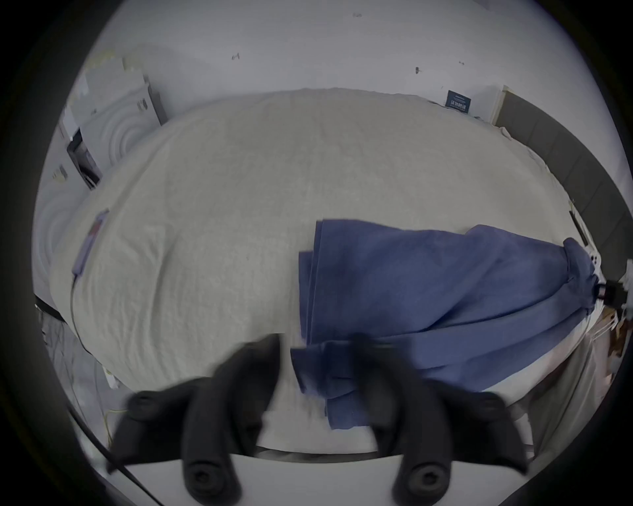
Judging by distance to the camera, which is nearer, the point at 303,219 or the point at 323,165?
the point at 303,219

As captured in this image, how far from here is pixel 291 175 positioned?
0.231m

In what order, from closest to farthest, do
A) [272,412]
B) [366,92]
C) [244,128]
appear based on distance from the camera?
[272,412], [244,128], [366,92]

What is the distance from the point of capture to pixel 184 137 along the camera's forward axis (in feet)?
1.208

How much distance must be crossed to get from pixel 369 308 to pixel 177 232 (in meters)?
0.229

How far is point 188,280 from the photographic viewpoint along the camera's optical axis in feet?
0.508

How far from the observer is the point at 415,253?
0.163m

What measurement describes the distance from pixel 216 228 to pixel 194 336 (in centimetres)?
11.6

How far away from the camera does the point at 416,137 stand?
0.312 meters

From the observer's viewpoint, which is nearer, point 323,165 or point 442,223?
point 442,223

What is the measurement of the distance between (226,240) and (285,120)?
1.099 feet

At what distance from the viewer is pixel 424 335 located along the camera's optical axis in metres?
0.127

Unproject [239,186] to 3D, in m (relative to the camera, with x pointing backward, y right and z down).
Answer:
(-0.224, -0.103, -0.090)

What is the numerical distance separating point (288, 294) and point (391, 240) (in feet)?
0.353

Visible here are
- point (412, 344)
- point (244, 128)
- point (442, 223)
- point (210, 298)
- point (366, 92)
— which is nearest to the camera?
point (412, 344)

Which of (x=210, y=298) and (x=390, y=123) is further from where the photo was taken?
(x=390, y=123)

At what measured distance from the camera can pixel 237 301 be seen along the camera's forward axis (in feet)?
0.477

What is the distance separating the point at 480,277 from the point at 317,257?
17.2cm

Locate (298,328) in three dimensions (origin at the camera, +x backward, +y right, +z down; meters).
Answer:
(-0.135, -0.014, 0.057)

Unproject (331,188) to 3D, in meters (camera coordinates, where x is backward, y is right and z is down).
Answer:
(-0.215, 0.017, -0.078)

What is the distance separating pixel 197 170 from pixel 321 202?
23.4cm

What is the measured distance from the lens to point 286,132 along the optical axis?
0.310 meters

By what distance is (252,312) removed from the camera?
0.141 meters
